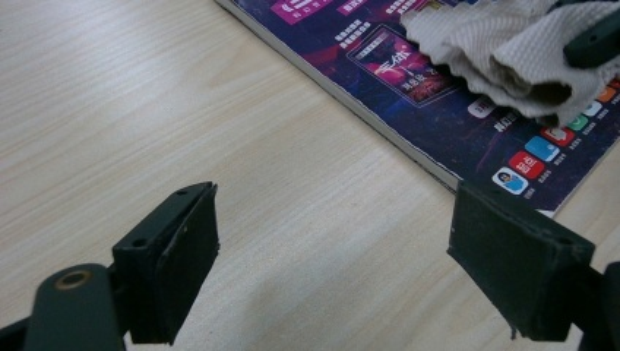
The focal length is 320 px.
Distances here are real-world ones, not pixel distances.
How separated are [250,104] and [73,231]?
10.8 cm

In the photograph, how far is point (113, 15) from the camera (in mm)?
234

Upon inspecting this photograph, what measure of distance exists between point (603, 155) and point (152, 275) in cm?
19.2

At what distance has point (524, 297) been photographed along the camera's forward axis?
67mm

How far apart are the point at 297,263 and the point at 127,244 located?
0.08 meters

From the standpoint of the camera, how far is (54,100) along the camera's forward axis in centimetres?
19.0

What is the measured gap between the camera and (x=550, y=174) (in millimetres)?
143

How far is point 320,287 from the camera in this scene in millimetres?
130

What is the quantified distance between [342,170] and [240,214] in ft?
0.18

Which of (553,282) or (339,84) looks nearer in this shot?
(553,282)

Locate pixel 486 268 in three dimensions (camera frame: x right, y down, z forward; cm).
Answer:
(4.4, 2.3, 7.9)

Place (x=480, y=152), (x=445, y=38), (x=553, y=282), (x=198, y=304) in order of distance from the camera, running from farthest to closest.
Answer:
(x=445, y=38) > (x=480, y=152) > (x=198, y=304) > (x=553, y=282)

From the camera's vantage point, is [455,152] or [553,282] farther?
[455,152]

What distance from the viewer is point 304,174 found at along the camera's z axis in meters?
0.16

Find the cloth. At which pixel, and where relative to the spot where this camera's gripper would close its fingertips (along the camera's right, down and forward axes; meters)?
[499,44], offset (0.091, -0.077, 0.053)

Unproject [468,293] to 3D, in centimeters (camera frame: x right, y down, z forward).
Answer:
(6.4, 4.7, 12.7)

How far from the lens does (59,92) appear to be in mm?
193

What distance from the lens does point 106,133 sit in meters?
0.18
